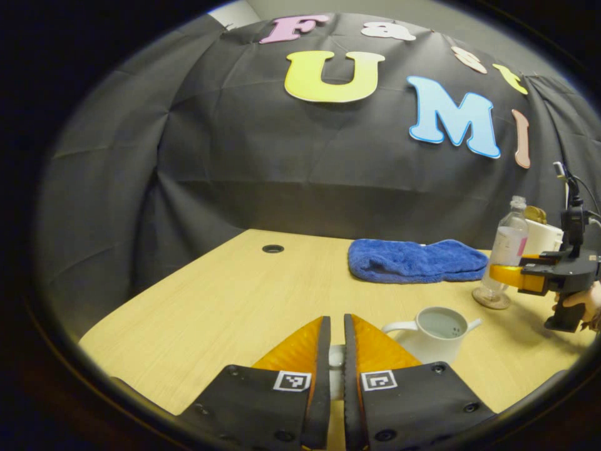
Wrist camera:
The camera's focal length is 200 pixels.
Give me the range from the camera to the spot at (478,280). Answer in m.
Looks like 0.316 m.
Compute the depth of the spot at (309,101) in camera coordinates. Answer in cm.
53.3 cm, roughly.
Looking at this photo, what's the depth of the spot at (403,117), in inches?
About 19.7 in.
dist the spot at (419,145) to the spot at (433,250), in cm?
approx 38.2 cm
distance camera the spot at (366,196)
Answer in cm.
That's 58.5 cm.
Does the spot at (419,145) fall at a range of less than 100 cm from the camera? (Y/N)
Y
